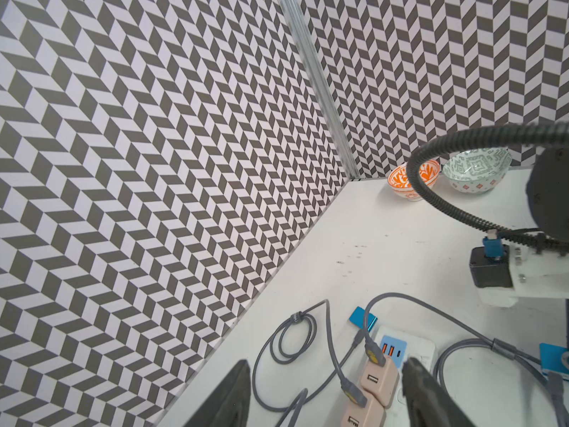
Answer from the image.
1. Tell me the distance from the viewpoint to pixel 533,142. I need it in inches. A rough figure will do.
3 inches.
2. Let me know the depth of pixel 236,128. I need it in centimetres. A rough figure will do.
55 centimetres.
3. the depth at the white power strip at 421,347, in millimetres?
278 millimetres.
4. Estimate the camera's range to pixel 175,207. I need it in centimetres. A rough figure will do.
48 centimetres.
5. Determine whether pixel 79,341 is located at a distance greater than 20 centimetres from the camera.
Yep.
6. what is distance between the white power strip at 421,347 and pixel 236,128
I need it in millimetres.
506 millimetres.
